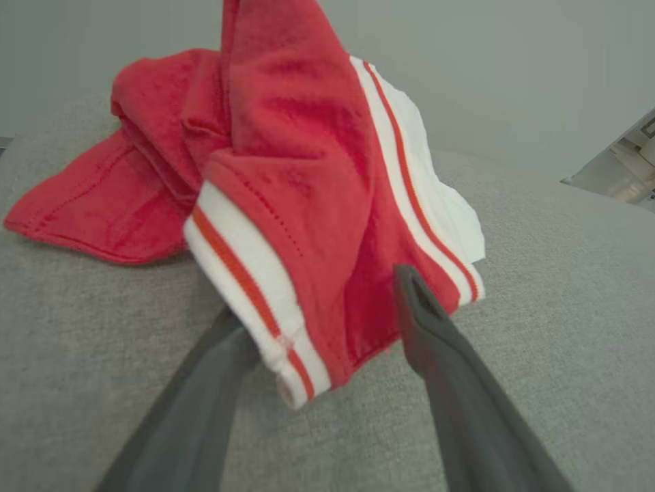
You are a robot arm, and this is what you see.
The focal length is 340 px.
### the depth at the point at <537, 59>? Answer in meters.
0.607 m

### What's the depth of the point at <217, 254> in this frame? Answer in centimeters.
8.4 cm

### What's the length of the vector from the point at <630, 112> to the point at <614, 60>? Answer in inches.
9.3 in

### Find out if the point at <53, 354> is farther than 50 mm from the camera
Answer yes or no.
Yes

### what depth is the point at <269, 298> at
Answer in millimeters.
86 mm

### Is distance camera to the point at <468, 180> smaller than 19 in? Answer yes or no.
Yes

